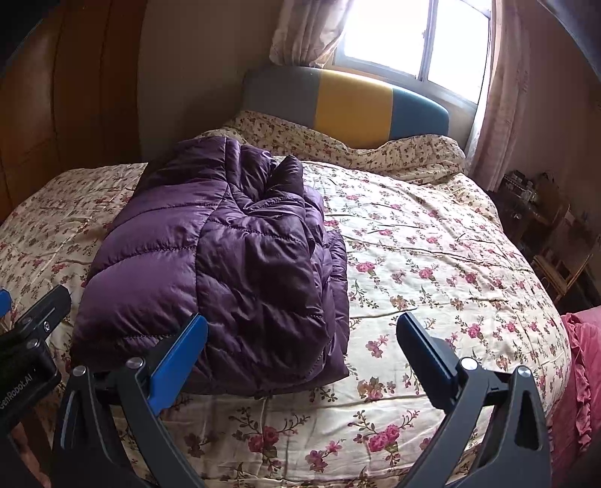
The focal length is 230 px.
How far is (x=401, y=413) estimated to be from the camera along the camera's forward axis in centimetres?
15.4

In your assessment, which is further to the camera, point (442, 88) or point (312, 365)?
point (442, 88)

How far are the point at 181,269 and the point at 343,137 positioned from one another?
3.585 ft

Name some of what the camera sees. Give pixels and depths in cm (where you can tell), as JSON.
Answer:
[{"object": "cluttered wooden stand", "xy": [544, 210]}, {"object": "padded headboard", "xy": [349, 109], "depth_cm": 96.2}, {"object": "rumpled floral pillow", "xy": [394, 149], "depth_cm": 101.7}, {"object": "pink ruffled cloth", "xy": [579, 375]}, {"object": "window", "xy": [413, 41]}, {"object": "purple puffer jacket", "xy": [225, 262], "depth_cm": 14.1}]

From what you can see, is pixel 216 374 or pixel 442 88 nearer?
pixel 216 374

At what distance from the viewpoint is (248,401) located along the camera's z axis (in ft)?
0.510

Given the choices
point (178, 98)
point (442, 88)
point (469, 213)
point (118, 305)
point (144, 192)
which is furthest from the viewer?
point (178, 98)

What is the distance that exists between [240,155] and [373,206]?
310 mm

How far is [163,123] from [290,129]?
1093 mm

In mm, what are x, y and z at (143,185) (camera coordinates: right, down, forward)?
(-200, -83, 236)

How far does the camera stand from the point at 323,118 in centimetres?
98.4

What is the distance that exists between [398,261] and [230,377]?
294 mm

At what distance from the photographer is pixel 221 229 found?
0.519 ft

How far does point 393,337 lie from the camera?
0.224m

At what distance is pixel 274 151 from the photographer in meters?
1.046

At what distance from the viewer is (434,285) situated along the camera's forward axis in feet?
0.983

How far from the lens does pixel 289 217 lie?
0.573ft

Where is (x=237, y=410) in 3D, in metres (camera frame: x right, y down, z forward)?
(-0.050, 0.128, 0.147)
